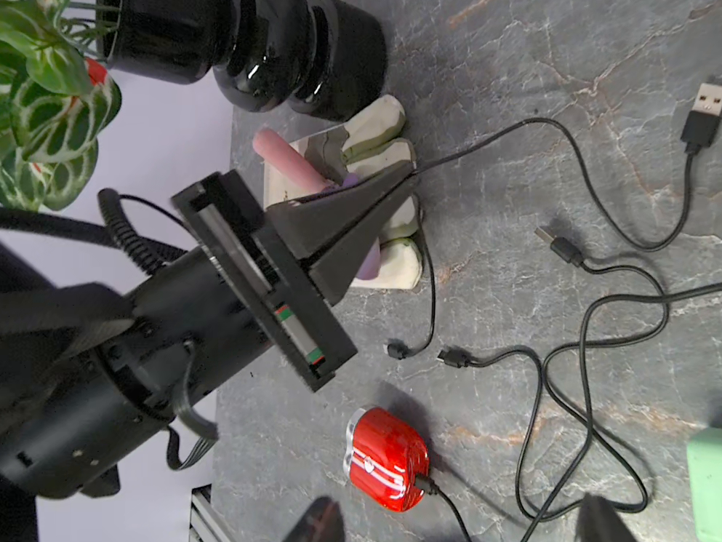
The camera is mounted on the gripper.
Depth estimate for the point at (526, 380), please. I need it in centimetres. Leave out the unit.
28.1
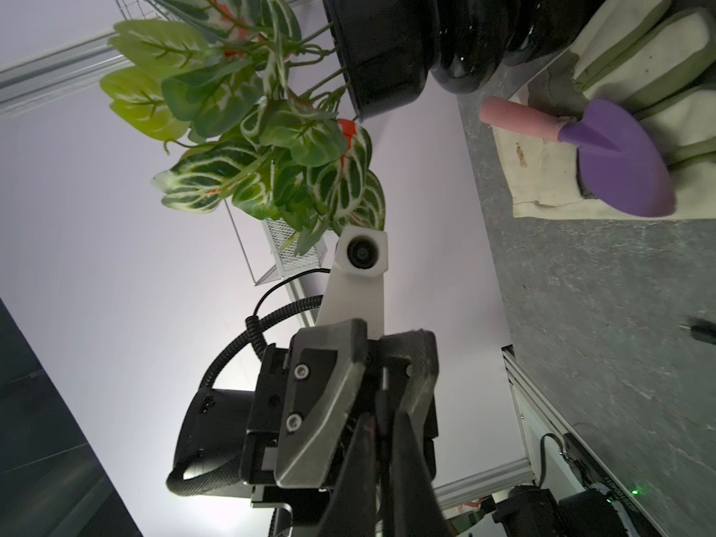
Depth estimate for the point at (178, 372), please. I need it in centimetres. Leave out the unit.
68.3
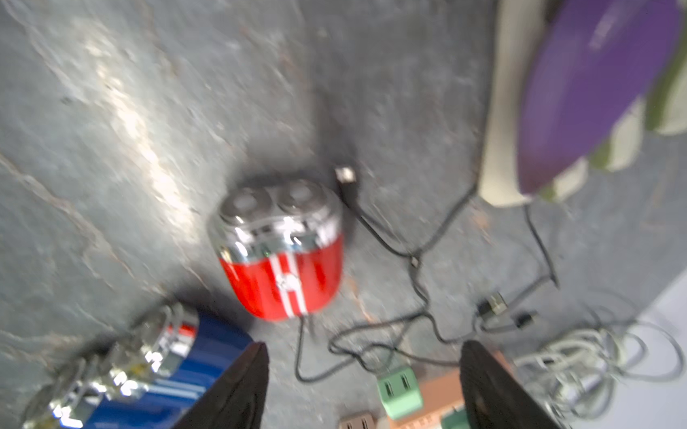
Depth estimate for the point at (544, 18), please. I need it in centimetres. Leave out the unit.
11.3
